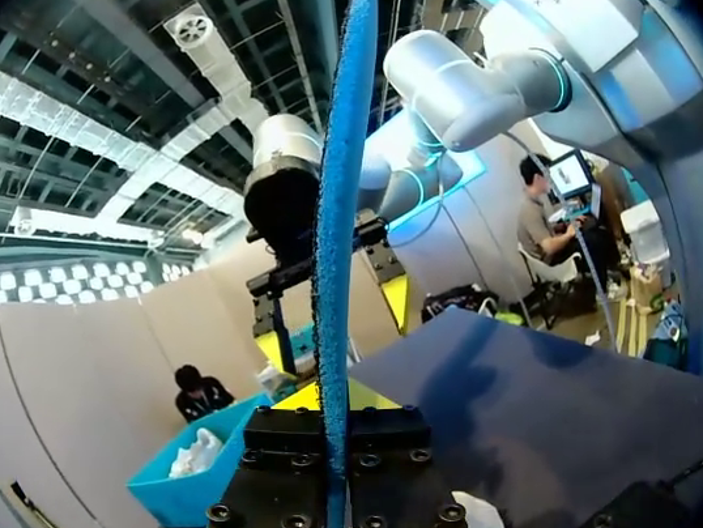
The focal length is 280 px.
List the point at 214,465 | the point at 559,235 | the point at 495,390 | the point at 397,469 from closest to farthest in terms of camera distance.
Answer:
the point at 397,469 → the point at 214,465 → the point at 495,390 → the point at 559,235

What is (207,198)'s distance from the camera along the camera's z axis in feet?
17.992

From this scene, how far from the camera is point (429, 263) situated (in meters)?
2.183

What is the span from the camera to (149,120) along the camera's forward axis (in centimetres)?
341.8

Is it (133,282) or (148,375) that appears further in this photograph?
(133,282)

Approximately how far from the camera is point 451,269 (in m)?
2.138

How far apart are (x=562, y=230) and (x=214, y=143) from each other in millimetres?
6225

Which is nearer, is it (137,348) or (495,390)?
(495,390)

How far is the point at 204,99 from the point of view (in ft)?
12.431

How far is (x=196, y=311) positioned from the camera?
2.377 m

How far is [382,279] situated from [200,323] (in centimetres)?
268.5

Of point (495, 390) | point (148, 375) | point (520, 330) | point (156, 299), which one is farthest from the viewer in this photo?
point (156, 299)

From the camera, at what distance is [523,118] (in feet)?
1.042

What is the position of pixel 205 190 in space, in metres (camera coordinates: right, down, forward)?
(-3.151, -1.644, 5.285)

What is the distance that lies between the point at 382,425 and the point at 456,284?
2237 mm

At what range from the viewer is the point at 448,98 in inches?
11.71

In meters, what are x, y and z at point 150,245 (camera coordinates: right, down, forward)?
(-5.031, -0.530, 5.628)

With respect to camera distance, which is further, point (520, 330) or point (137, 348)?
point (137, 348)

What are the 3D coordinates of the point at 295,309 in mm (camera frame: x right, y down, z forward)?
(-519, 422, 2531)

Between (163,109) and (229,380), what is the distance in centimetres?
456.2

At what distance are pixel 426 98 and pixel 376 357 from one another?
829 millimetres

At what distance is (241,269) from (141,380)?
1.458m

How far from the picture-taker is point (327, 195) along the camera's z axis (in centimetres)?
6.2
